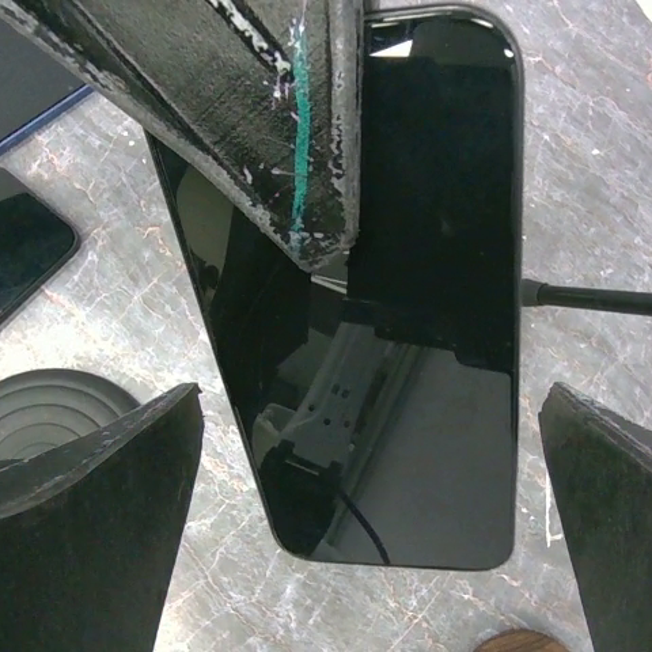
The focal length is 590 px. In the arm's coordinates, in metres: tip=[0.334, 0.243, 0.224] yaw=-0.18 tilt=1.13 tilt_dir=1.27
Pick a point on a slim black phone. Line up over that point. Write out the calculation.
Slim black phone: at (366, 347)
Spot straight below the gripper: (371, 393)
Error right in the picture ≈ -0.007 m
Error up in the picture ≈ 0.008 m
Picture right, in the arm's axes = (cos(yaw), sin(yaw)) = (cos(-0.18), sin(-0.18)) = (0.984, -0.179)
Picture up, in the arm's axes = (-sin(yaw), cos(yaw)) = (0.179, 0.984)
Move = error right × picture right + error up × picture up = -0.007 × (0.984, -0.179) + 0.008 × (0.179, 0.984) = (-0.005, 0.009) m
New position = tip + move = (0.334, 0.243) + (-0.005, 0.009) = (0.329, 0.252) m
Distance to move = √((-0.005)² + 0.009²) = 0.010 m
Already lined up (within 0.02 m)? 0.010 < 0.02, so yes
